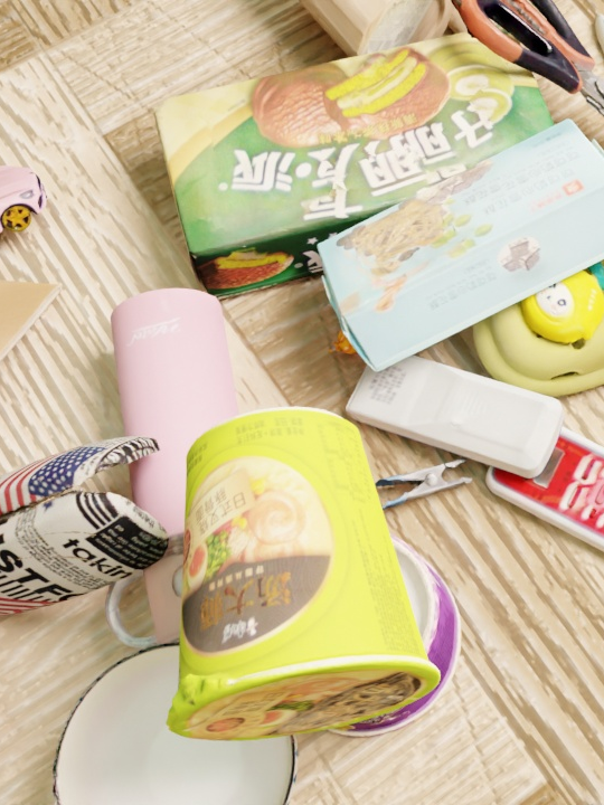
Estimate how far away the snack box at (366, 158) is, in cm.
65.1
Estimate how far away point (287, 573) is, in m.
0.394
